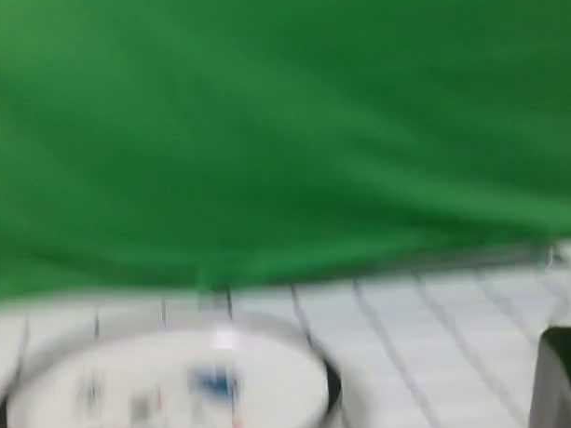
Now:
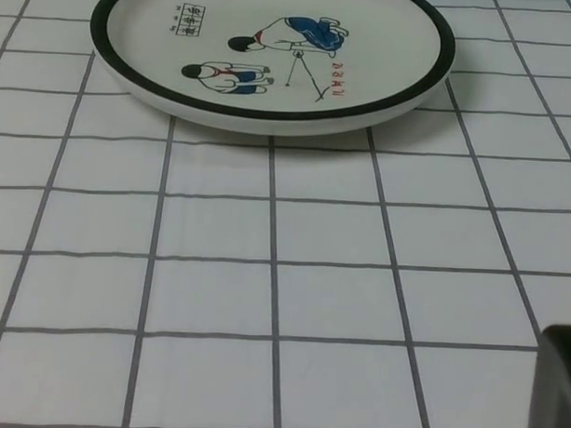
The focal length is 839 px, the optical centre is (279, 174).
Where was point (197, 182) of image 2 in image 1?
out of view
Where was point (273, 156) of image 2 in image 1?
out of view
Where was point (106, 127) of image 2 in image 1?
out of view
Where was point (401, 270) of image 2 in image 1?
out of view
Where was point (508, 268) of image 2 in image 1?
out of view
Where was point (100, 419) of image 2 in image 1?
out of view
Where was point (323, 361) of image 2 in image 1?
out of view
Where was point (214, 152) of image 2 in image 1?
out of view
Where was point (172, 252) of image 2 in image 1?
out of view
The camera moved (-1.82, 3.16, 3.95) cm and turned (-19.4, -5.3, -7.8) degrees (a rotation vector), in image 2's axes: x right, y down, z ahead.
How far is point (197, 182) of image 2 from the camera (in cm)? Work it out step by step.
In image 1: out of view, so can't triangulate
Depth ~ 36.7 cm
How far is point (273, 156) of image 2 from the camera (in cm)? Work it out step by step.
In image 1: out of view, so can't triangulate
Depth ~ 38.8 cm
